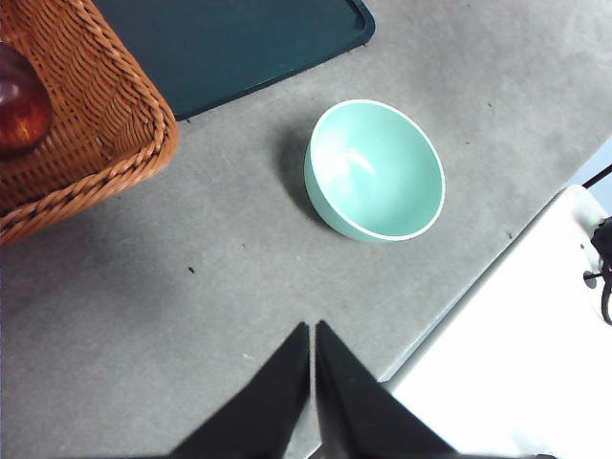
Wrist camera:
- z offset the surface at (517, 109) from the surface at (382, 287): 152mm
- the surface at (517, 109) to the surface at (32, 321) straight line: 527mm
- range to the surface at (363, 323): 351mm
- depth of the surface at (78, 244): 288mm
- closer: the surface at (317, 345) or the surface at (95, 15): the surface at (317, 345)
